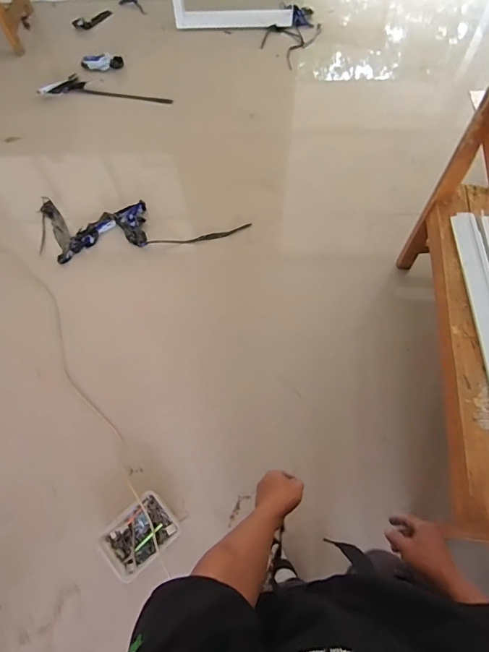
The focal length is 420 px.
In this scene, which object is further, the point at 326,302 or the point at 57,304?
the point at 326,302

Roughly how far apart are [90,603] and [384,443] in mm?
1088

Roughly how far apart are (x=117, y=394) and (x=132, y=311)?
0.341 m

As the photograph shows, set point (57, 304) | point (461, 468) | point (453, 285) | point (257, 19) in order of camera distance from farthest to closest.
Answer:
1. point (257, 19)
2. point (57, 304)
3. point (453, 285)
4. point (461, 468)

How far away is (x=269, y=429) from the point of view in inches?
62.66

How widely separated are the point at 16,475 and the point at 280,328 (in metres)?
1.137

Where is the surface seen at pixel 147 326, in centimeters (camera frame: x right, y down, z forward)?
(-39.7, 0.1, 170.2)

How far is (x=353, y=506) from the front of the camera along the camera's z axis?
148.6 centimetres

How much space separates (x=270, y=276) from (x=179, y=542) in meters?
1.109

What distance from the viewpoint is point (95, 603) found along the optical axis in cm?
129.7

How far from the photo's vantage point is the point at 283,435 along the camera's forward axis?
1.588m

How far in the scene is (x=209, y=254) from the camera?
5.855 feet

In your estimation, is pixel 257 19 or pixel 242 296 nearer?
pixel 242 296

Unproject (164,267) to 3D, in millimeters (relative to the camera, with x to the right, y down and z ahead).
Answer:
(-338, -249, 1765)

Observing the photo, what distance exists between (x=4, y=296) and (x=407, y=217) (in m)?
1.761

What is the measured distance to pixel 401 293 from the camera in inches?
75.83

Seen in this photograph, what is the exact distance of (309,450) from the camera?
1.565 m

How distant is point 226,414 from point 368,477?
55.9 cm

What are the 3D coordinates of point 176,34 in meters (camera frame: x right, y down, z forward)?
(-0.395, -1.704, 2.436)

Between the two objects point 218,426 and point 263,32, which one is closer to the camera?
point 218,426

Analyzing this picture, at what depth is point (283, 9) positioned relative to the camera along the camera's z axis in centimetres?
229.6

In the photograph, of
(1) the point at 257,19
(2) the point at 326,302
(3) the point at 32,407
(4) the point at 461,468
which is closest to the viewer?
(4) the point at 461,468

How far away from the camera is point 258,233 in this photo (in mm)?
1845
